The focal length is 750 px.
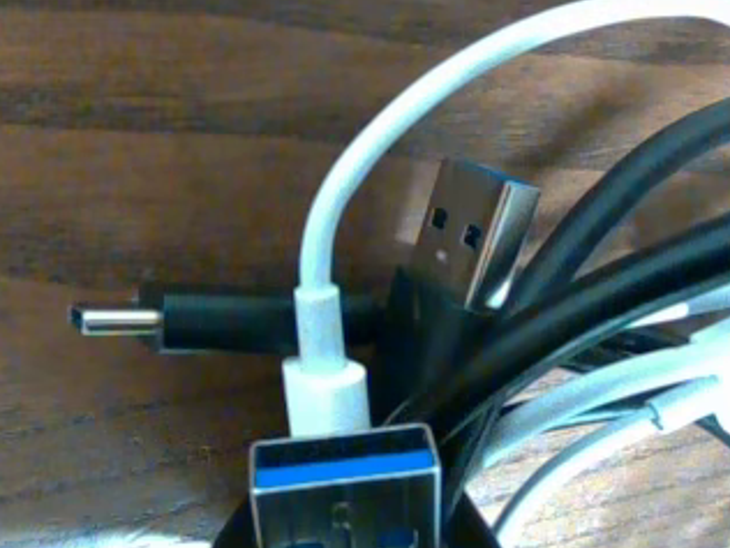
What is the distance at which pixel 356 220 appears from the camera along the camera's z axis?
8.9cm

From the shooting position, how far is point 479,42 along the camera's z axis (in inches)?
3.38

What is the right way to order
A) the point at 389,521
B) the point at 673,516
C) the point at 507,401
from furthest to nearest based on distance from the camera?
the point at 673,516 → the point at 507,401 → the point at 389,521

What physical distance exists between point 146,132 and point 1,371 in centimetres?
3.0

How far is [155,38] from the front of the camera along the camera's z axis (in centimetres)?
7.5

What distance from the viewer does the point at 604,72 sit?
0.093 m

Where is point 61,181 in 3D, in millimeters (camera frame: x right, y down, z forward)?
(-31, -10, 77)

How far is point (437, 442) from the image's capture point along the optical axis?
0.081m

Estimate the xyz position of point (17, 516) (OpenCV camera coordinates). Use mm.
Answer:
(-40, 28, 87)

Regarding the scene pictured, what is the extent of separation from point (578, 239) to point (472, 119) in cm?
1.9

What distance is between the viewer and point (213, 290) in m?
0.084

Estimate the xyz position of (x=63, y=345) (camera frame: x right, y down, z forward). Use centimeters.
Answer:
(-3.3, 0.8, 8.2)

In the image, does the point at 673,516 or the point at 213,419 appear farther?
the point at 673,516

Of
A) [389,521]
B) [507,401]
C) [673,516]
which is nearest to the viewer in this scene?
[389,521]

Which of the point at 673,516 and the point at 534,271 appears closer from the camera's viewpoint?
the point at 534,271

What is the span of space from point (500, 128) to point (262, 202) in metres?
0.030

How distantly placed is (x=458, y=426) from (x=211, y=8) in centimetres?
5.1

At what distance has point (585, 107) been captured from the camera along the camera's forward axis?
0.306 feet

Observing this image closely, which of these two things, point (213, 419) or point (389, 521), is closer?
point (389, 521)

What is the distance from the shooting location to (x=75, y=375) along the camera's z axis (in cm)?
8.4

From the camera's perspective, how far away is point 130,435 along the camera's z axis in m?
0.088
